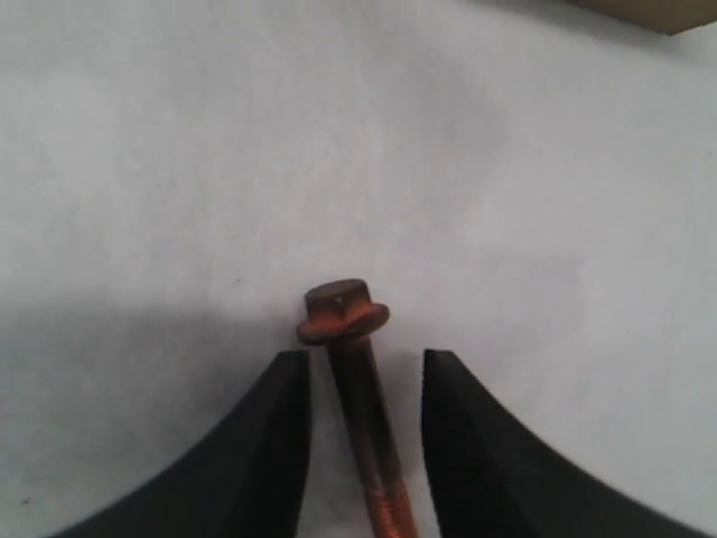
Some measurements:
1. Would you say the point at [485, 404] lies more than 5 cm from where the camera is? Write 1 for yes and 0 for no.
1
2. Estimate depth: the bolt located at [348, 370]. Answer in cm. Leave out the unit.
11.2
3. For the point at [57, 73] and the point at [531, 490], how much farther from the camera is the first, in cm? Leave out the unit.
3.2
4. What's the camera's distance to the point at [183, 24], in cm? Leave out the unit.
10.9
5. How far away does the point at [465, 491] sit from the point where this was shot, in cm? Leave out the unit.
8.3
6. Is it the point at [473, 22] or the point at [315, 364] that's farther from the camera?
point at [473, 22]
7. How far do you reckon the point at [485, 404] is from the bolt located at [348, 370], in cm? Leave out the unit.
3.1
